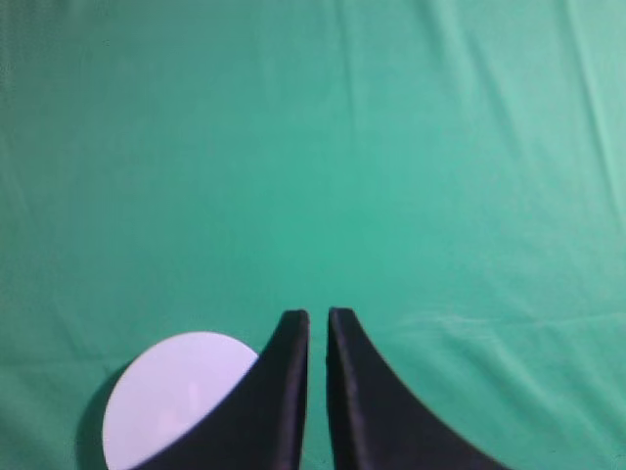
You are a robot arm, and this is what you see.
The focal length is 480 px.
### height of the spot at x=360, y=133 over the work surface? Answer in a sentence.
It's 0.0 cm up.

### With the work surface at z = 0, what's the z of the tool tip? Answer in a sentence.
I'd estimate 24.4 cm.

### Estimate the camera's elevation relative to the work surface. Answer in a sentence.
The camera is at 36.7 cm.

